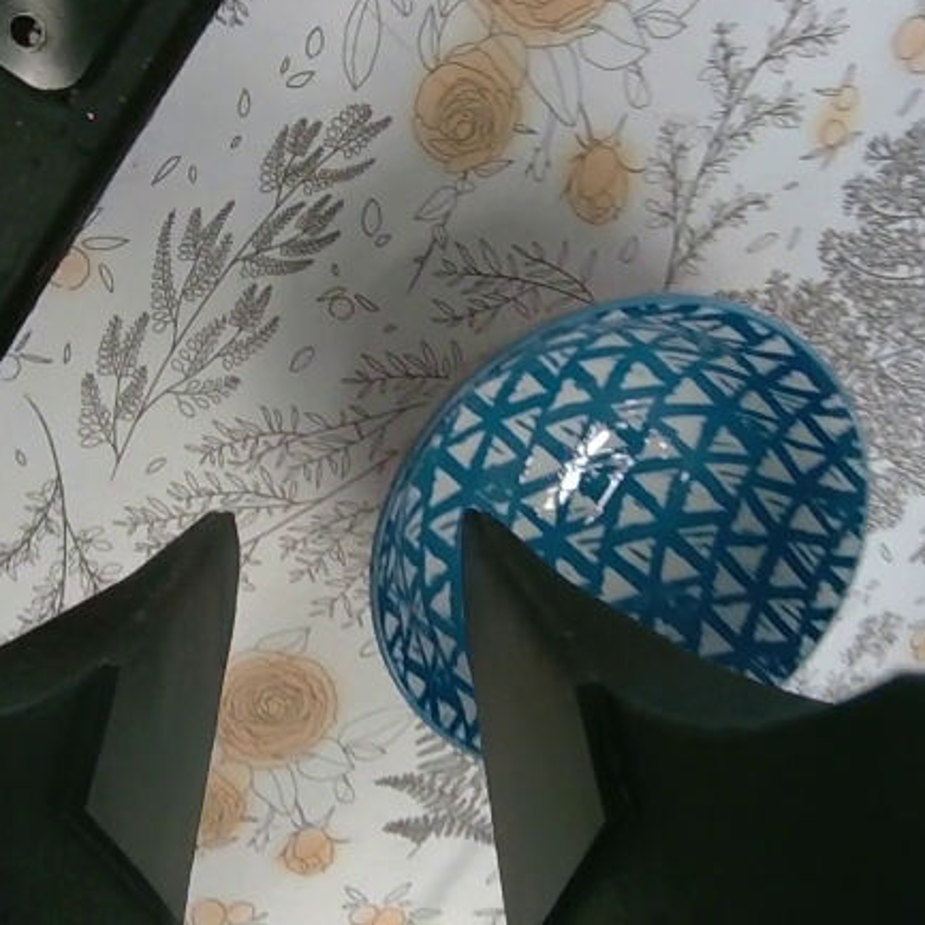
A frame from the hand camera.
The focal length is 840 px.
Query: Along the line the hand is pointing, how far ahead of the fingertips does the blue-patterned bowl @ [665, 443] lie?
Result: 5.9 cm
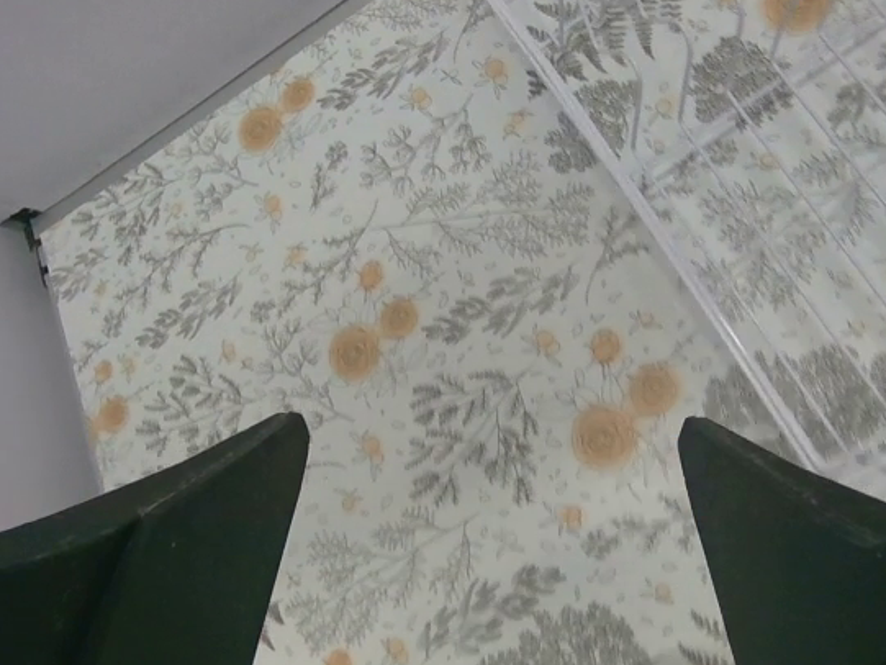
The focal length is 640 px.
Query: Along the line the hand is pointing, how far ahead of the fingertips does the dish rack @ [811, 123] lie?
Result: 26.1 cm
